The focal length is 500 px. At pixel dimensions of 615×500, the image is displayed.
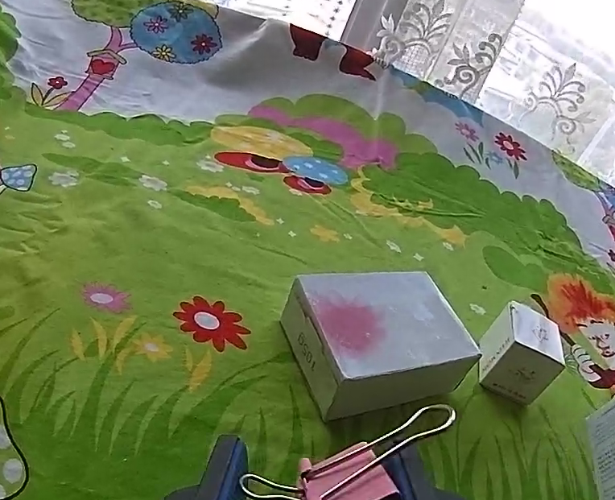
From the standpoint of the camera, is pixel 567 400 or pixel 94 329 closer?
pixel 94 329

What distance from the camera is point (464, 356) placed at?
0.244m

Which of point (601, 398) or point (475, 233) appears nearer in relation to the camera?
point (601, 398)

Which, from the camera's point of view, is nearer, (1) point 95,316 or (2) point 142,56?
(1) point 95,316

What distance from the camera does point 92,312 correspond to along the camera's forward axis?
9.14 inches

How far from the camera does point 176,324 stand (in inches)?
9.67

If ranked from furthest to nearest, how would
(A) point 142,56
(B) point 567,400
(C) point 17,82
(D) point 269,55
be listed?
(D) point 269,55 > (A) point 142,56 > (C) point 17,82 > (B) point 567,400

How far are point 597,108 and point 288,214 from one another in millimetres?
469

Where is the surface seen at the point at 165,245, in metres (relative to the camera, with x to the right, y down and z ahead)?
(-0.084, -0.004, 0.286)

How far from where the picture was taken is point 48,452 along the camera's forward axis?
170mm

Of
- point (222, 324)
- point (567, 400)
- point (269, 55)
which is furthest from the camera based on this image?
point (269, 55)

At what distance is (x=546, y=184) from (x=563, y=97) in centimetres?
13.2

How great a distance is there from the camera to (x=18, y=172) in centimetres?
29.6

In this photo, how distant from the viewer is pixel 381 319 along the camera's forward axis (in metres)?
0.246

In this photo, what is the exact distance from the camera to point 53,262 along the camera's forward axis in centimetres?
24.7

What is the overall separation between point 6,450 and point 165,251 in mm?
149

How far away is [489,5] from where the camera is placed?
0.509 metres

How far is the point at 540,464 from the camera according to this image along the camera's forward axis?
25.0 cm

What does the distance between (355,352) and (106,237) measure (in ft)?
0.521

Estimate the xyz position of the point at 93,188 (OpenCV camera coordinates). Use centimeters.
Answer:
(-14.0, -4.3, 30.5)

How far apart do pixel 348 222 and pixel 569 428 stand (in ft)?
0.712

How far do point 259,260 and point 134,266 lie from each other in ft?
0.252

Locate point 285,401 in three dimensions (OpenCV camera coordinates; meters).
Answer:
(-0.011, 0.072, 0.231)
